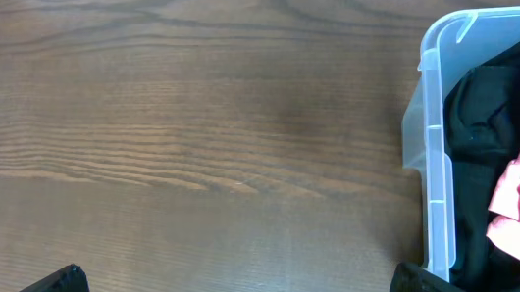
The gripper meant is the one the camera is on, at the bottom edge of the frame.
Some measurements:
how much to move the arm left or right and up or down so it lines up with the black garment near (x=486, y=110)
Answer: Right by 0.202 m / up by 0.003 m
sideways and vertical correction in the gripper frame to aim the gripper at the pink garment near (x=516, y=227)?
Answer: Right by 0.205 m / down by 0.066 m
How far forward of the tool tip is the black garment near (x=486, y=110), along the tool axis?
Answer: 0.175 m
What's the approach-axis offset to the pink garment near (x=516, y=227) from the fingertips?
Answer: 0.115 m
